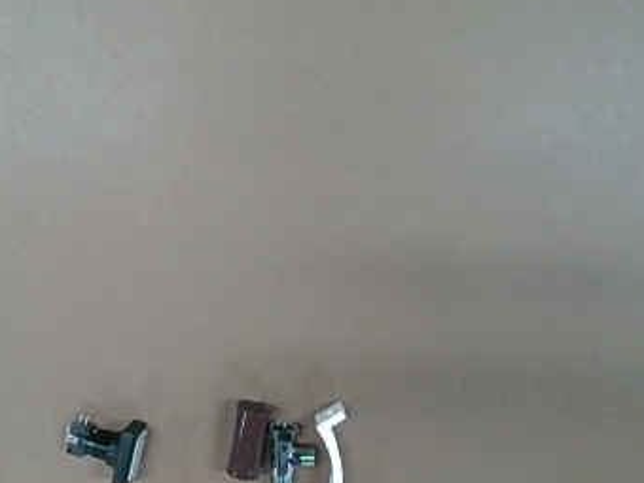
Prompt: In this image, is the point at <108, 99> over 0.4 metres away from the camera? Answer in JSON.
Response: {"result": true}

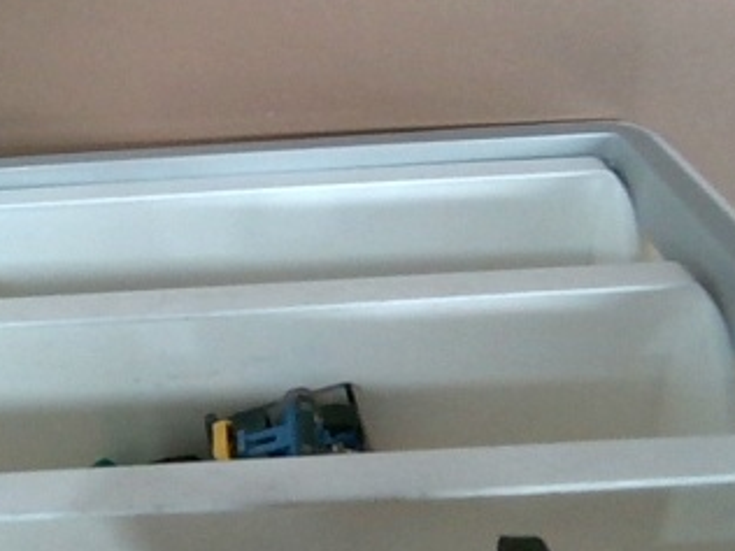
Prompt: In this image, is the point at <440, 396> over 0.15 metres away from the camera? Answer in JSON.
Response: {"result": true}

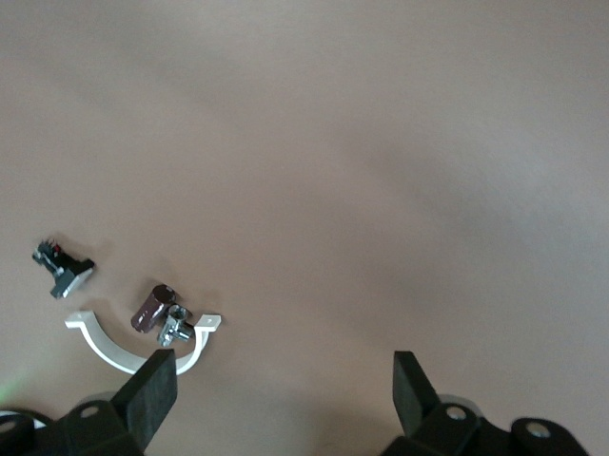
Prompt: In this image, is the point at <242, 331> over 0.3 metres away from the camera? Answer in JSON.
Response: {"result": true}

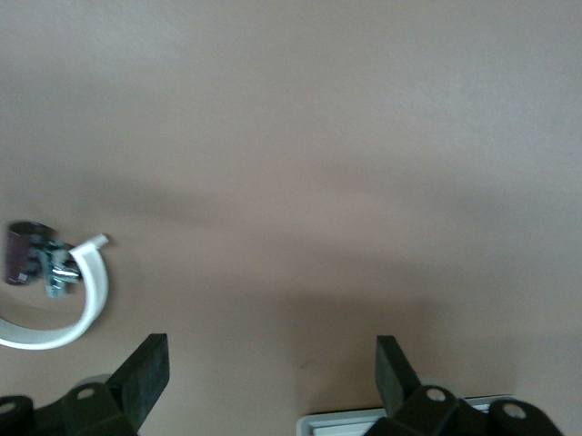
Prompt: In this image, is the point at <302, 52> over 0.17 metres away from the camera? Answer in JSON.
Response: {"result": true}

